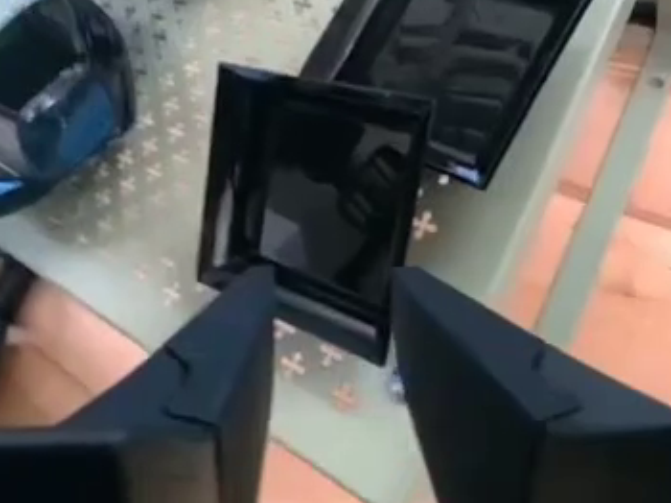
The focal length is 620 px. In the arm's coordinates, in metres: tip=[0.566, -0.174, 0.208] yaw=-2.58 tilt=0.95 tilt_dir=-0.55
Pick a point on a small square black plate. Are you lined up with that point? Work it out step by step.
Small square black plate: pixel (319, 143)
Spot straight below the gripper: (438, 343)
Offset right in the picture ≈ -0.015 m
Offset up in the picture ≈ 0.045 m
Picture right, in the arm's axes = (cos(yaw), sin(yaw)) = (cos(-2.58), sin(-2.58)) = (-0.846, -0.533)
Picture up, in the arm's axes = (-sin(yaw), cos(yaw)) = (0.533, -0.846)
Move = offset right * picture right + offset up * picture up = -0.015 * (-0.846, -0.533) + 0.045 * (0.533, -0.846) = (0.037, -0.030) m
Target = tip + move = (0.566, -0.174) + (0.037, -0.030) = (0.603, -0.204) m
Distance to move = sqrt(0.037^2 + (-0.030)^2) = 0.048 m
Lined up (within 0.02 m)? 0.048 >= 0.02, so no
